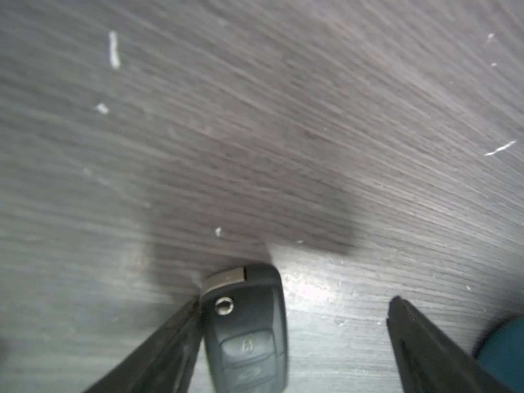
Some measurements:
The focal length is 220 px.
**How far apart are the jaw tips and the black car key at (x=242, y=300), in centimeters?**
2.5

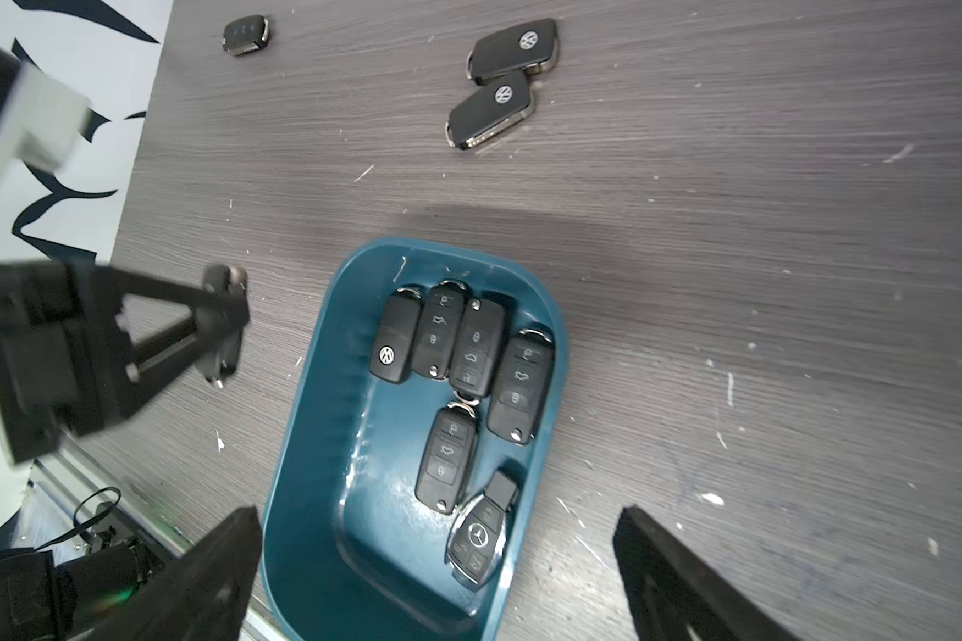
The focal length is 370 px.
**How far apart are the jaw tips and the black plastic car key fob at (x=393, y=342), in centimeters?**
18.9

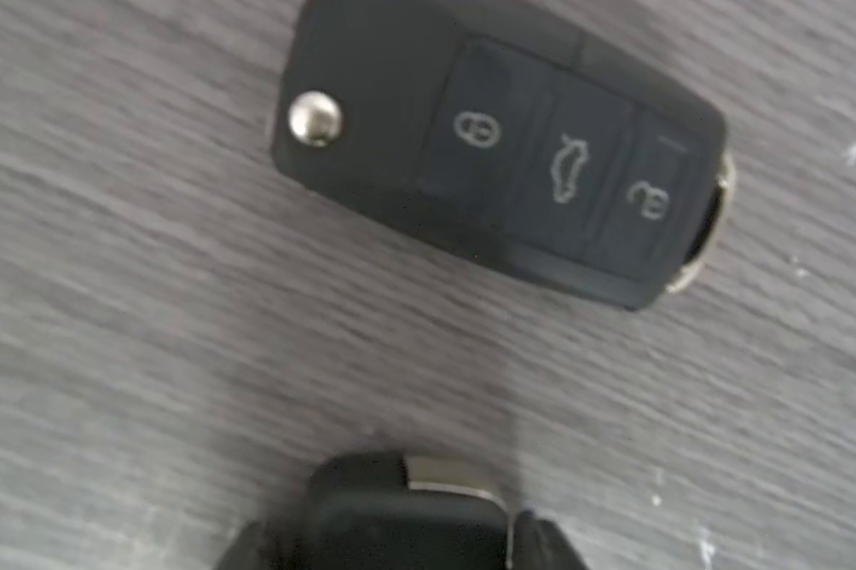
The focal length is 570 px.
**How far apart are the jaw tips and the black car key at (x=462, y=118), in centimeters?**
6.9

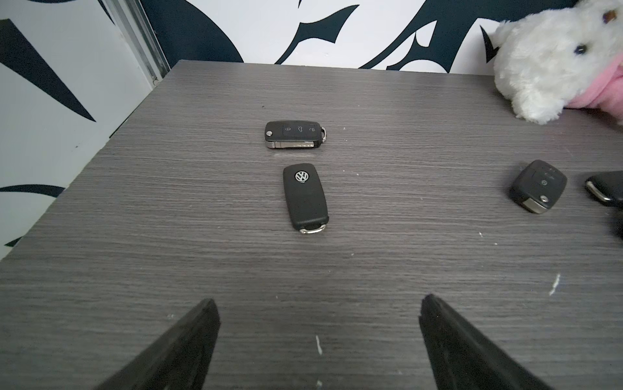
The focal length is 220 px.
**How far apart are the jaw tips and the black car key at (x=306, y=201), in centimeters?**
10.4

